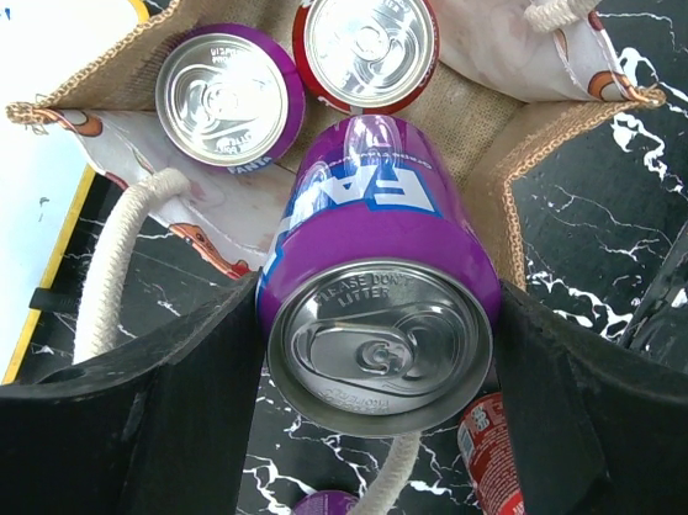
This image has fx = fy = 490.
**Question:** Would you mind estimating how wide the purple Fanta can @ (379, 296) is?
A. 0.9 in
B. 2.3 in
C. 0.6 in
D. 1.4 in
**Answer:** B

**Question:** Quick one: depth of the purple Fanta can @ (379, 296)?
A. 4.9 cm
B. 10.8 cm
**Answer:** B

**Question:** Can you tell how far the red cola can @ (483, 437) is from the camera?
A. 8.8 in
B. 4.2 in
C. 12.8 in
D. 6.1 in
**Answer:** C

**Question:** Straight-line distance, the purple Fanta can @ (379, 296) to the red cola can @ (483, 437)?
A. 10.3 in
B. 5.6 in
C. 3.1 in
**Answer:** A

